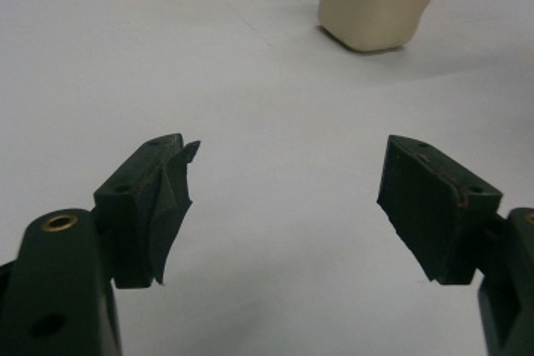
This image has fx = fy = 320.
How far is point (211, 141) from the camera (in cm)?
19.9
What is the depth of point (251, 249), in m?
0.15
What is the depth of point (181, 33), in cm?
29.3
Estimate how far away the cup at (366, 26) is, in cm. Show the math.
Physical size ~ 9.0 cm
Edge pixels: (322, 26), (417, 26)
Apparent size = 417 - 322 = 95 px
Distance from the camera = focal length * physical size / apparent size = 320 * 9.0 / 95 = 30.3 cm
